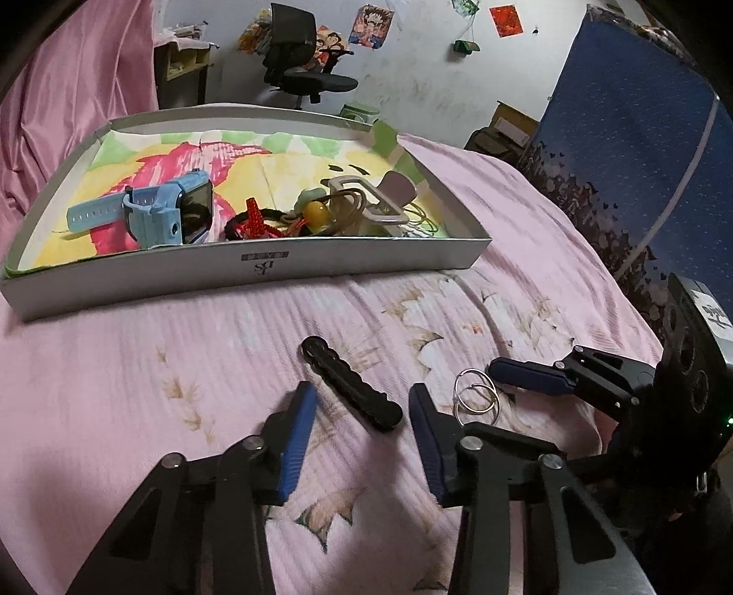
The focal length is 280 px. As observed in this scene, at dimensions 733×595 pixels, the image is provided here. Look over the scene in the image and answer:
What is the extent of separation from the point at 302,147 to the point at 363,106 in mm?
1869

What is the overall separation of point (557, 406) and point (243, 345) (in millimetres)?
197

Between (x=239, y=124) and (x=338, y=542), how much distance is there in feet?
1.221

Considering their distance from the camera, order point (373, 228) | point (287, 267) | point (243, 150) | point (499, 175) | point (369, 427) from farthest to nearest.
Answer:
point (499, 175) → point (243, 150) → point (373, 228) → point (287, 267) → point (369, 427)

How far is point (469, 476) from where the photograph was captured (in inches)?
2.58

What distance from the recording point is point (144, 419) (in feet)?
0.243

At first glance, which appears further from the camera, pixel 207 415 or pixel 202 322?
pixel 202 322

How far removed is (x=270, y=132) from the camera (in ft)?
0.884

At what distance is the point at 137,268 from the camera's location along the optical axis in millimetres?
95

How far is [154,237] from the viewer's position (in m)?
0.102

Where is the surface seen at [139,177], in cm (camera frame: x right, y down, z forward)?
(-18.6, -11.8, 15.7)

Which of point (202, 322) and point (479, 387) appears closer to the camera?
point (202, 322)

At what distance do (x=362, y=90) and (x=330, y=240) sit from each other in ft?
7.151

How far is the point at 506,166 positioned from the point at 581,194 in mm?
643

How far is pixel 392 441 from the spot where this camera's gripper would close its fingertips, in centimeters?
3.0

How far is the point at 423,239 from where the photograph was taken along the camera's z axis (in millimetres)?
168

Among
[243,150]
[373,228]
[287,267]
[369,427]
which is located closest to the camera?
[369,427]

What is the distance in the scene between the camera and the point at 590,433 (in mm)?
140

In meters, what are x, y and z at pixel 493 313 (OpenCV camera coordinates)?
(0.094, -0.004, 0.188)

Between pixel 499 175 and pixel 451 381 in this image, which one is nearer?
pixel 451 381

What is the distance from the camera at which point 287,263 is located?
0.456ft

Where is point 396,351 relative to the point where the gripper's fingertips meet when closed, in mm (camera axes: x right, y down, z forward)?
(18, -18, 15)

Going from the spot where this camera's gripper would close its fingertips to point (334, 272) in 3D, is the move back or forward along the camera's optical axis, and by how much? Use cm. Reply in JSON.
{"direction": "forward", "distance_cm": 3.0}

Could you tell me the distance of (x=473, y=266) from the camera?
23.1 centimetres

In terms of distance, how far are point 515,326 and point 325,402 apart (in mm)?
154

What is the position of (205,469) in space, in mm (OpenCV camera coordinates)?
(-45, 43, 63)

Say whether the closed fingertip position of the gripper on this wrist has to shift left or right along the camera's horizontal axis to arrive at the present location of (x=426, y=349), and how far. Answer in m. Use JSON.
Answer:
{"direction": "right", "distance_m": 0.037}
